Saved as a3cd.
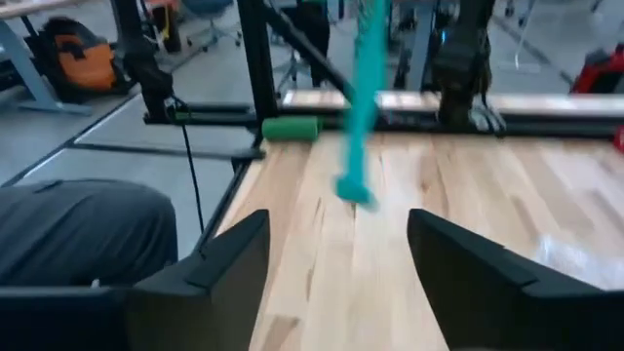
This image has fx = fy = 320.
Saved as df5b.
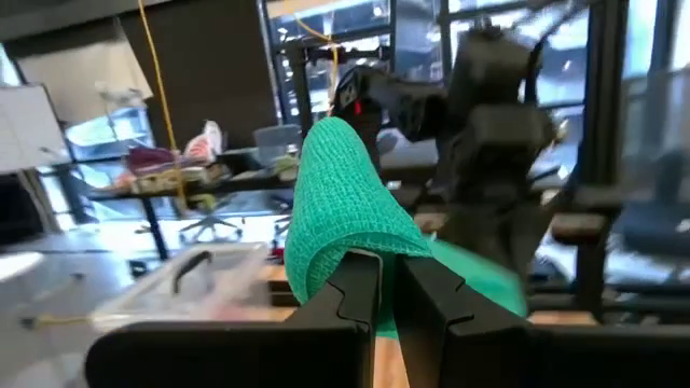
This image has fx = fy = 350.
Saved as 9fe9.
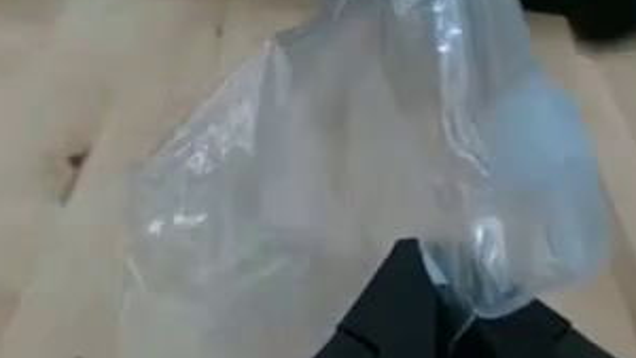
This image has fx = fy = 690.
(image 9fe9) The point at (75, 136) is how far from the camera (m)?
About 0.30 m.
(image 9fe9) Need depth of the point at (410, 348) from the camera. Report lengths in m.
About 0.07 m.
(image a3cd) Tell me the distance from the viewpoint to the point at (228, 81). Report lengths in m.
About 3.00 m.
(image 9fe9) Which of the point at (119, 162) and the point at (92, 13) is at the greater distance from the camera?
The point at (92, 13).
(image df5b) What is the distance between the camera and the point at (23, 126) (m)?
About 3.81 m.
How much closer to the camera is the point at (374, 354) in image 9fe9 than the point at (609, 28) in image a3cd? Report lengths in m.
3.38 m.
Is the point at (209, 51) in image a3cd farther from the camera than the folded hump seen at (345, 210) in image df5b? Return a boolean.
True
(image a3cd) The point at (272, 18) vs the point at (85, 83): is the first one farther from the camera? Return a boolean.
False
